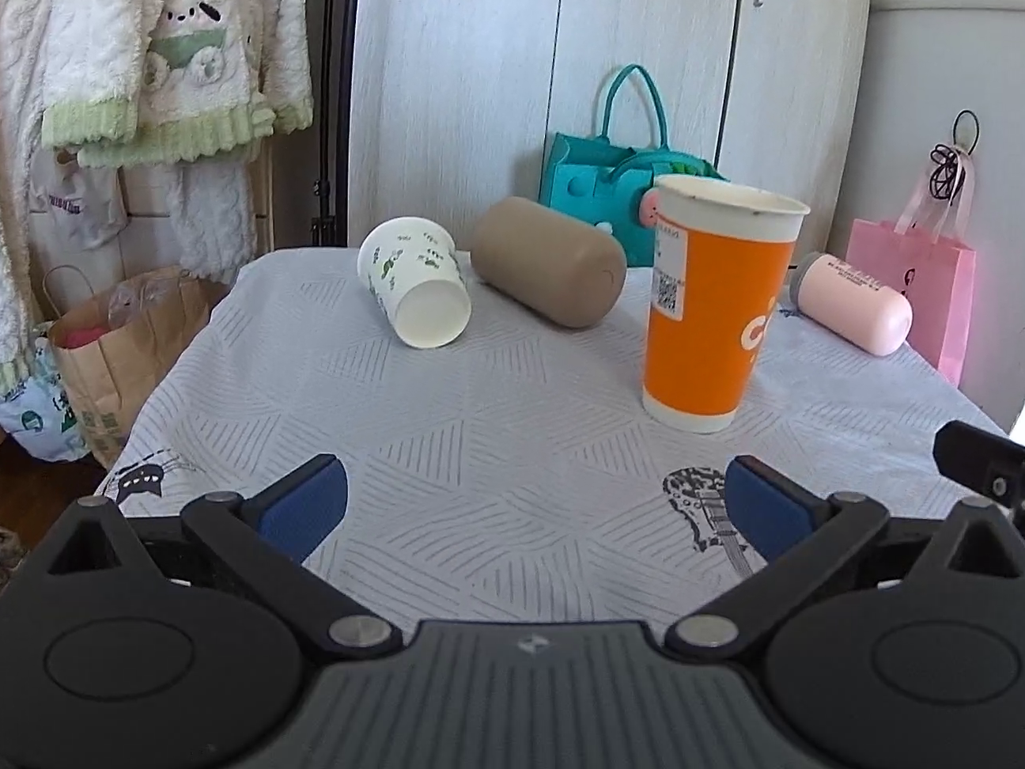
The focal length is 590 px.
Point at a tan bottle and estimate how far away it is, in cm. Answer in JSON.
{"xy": [563, 267], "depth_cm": 40.2}
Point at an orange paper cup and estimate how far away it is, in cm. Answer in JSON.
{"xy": [721, 239], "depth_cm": 27.5}
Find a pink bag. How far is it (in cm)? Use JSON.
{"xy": [915, 260], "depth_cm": 88.3}
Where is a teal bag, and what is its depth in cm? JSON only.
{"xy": [594, 182], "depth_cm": 86.3}
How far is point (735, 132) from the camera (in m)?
1.081
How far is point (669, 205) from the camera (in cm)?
28.7
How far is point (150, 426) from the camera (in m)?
0.238
